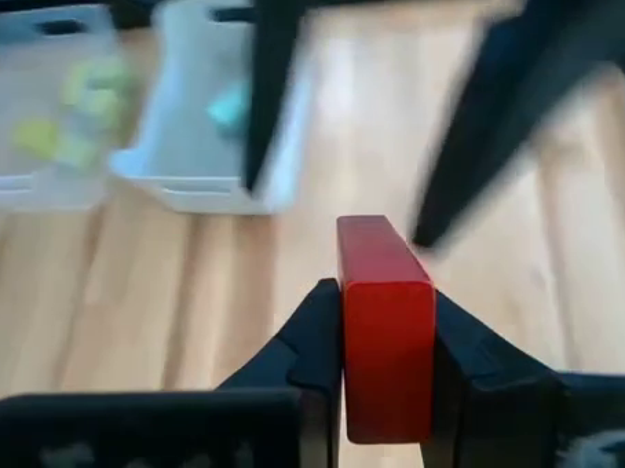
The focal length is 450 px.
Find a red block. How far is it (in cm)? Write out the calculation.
Location: (383, 277)
Opposite edges: (345, 331), (434, 327)
Size in the image = √((434 - 345)² + (331 - 327)²) = 89 px
Real size ≈ 1.5 cm
Depth = focal length × real size / size in the image = 450 × 1.5 / 89 = 7.6 cm
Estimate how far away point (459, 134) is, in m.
0.11
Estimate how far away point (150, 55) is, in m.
0.52
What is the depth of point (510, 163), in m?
0.10
